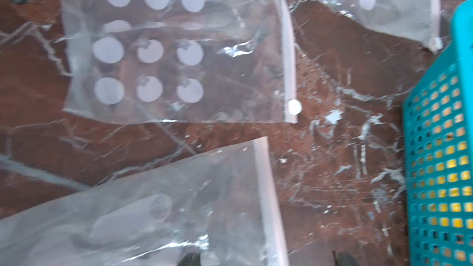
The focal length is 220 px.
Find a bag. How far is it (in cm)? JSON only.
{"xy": [179, 36], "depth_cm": 23.7}
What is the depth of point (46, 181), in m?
0.196
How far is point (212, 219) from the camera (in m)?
0.209
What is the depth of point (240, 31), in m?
0.252
